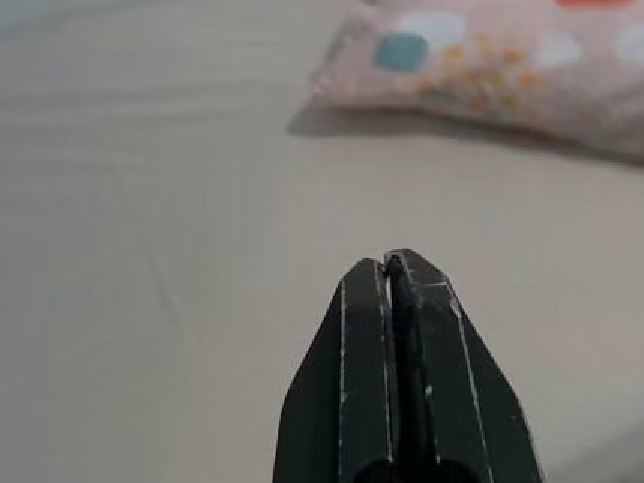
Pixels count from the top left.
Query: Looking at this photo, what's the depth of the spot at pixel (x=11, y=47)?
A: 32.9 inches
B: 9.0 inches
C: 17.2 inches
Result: A
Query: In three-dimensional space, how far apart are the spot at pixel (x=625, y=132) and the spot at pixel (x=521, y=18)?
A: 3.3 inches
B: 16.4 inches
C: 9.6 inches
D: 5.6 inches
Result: D
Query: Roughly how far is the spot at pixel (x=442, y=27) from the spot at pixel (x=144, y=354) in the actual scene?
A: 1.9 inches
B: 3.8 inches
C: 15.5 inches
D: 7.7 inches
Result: C
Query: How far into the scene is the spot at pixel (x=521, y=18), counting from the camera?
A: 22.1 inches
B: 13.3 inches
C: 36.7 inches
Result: A
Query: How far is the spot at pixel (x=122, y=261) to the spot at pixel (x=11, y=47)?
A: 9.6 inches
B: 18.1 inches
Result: B
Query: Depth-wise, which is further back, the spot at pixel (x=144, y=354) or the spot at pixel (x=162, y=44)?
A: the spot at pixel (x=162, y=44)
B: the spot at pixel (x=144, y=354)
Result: A
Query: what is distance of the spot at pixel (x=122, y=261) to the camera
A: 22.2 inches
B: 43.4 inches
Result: A
